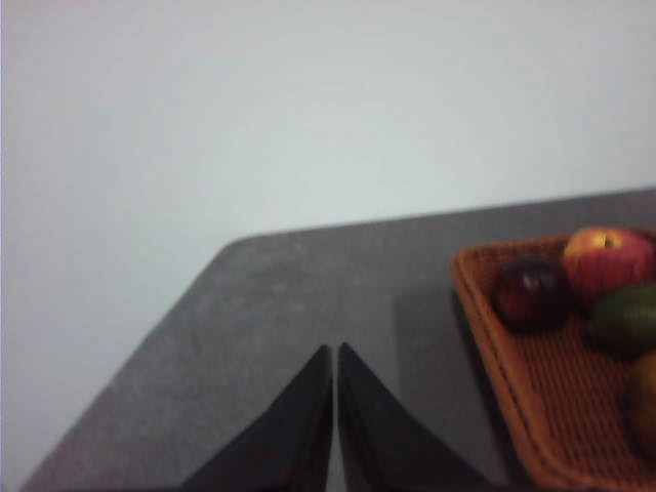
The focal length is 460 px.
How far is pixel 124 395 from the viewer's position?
1.402 feet

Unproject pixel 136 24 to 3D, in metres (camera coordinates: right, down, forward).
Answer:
(-0.287, -0.322, 0.676)

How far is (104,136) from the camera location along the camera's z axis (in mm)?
739

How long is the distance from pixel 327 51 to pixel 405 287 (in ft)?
1.22

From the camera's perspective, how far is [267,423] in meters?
0.08

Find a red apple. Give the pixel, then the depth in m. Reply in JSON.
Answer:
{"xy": [605, 261], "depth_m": 0.370}

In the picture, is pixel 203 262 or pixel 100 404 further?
pixel 203 262

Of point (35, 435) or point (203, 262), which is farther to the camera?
point (35, 435)

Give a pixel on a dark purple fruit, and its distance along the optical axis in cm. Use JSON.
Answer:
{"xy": [532, 292], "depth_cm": 37.1}

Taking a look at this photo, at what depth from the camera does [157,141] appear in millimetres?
740

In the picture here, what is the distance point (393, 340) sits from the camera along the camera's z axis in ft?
1.44

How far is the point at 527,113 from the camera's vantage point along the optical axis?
69.2 cm

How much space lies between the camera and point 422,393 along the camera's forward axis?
1.201ft

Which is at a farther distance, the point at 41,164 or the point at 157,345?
the point at 41,164

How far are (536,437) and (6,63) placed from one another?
839 millimetres

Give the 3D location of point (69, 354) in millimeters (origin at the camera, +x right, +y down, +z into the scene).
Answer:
(-494, 200, 868)

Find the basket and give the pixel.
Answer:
(543, 411)

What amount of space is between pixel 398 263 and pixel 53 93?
22.96 inches

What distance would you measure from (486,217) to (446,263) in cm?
17.3

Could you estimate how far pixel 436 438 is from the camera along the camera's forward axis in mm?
78
